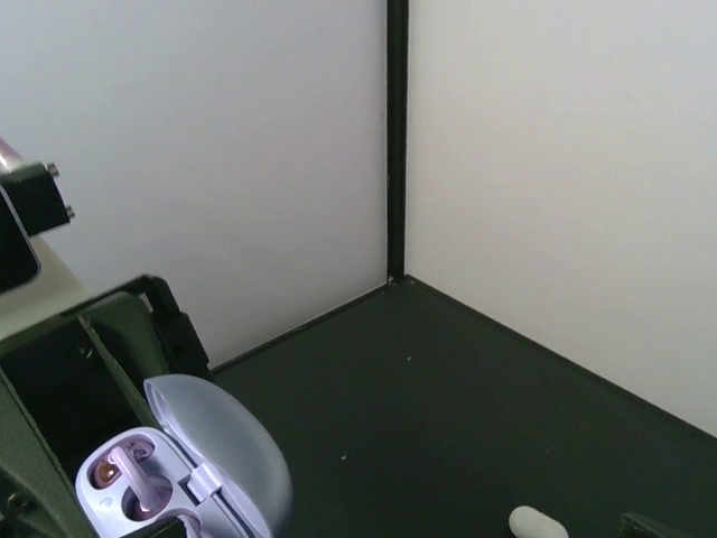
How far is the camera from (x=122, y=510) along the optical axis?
12.9cm

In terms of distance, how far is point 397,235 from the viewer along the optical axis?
3.485 ft

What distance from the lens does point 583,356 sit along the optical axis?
0.802m

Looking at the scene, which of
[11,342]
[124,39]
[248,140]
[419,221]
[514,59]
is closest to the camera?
[11,342]

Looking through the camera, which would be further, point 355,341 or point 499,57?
point 355,341

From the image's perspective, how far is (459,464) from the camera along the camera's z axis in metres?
0.638

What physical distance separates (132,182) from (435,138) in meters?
0.518

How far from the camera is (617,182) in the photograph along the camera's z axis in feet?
2.168

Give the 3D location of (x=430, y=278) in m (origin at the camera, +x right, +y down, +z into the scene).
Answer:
(0.158, 0.021, 1.045)

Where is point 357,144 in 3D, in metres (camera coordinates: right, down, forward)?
(0.001, -0.239, 0.930)

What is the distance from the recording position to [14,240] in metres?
0.166

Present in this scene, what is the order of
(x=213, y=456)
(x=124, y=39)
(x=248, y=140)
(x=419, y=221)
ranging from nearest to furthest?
(x=213, y=456), (x=124, y=39), (x=248, y=140), (x=419, y=221)

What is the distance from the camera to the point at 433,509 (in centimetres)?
58.5

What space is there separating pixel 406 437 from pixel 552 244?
1.270 ft

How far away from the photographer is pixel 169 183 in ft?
2.388

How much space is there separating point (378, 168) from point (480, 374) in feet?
1.501

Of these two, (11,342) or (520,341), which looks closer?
(11,342)

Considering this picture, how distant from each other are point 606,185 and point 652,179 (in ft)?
0.208

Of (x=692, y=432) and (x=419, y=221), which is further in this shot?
(x=419, y=221)

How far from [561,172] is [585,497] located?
0.456m

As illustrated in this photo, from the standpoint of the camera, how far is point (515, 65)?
724 millimetres

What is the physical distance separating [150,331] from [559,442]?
63.2 centimetres

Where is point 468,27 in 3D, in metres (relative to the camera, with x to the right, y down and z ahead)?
(0.178, -0.386, 0.765)
